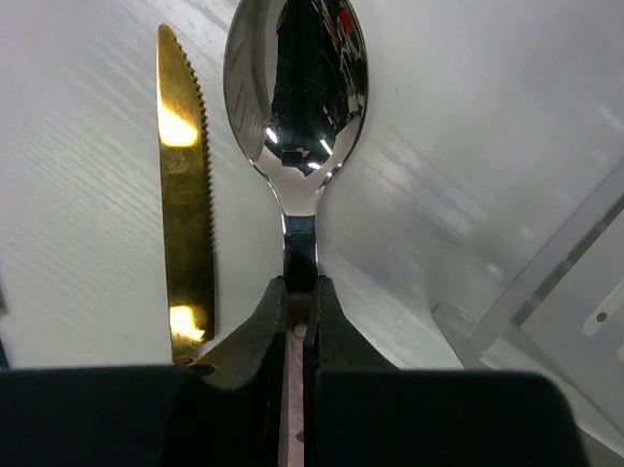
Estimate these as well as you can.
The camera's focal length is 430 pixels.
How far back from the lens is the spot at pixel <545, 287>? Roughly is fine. 153 mm.
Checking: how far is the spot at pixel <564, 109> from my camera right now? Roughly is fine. 137 mm.
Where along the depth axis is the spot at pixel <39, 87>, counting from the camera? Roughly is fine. 131 mm.
